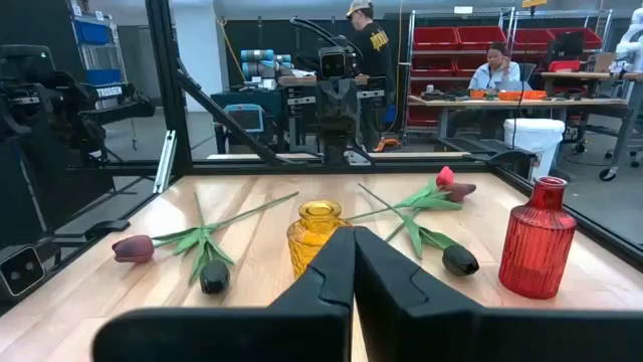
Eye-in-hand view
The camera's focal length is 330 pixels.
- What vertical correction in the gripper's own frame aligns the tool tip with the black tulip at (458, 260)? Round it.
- 16 cm down
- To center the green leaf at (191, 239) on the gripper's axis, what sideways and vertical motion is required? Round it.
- 20 cm left / 18 cm down
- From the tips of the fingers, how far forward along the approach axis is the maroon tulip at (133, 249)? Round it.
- Roughly 26 cm
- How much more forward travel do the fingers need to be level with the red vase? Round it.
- Roughly 19 cm
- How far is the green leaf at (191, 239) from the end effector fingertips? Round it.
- Roughly 41 cm
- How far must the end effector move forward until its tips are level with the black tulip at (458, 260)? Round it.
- Roughly 22 cm
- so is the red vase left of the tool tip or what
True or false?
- False
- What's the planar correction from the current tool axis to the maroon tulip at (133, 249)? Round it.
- 25 cm left / 17 cm down
